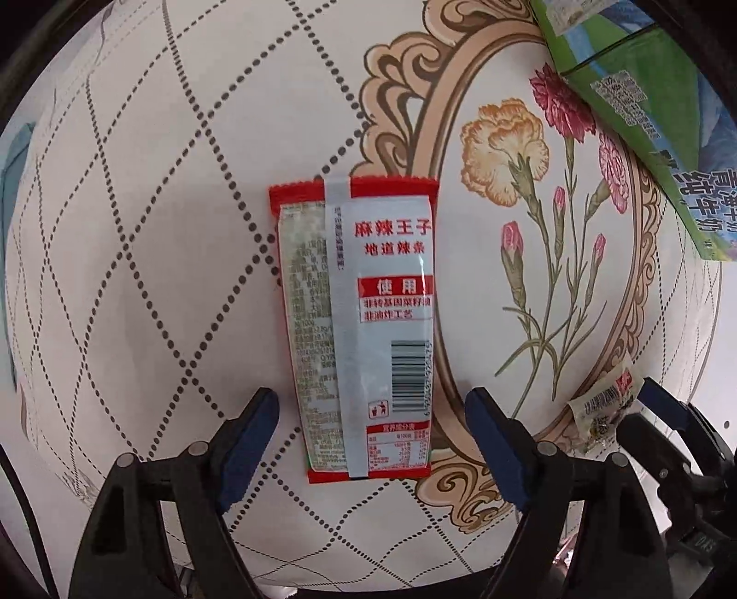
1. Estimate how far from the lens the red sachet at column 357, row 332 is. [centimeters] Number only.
9.8
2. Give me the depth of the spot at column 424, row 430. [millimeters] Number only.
107
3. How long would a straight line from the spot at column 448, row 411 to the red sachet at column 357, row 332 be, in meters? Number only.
0.058
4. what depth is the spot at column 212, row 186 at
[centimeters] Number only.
8.8
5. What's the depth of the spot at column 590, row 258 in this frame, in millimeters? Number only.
112
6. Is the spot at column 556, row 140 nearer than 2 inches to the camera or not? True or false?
false
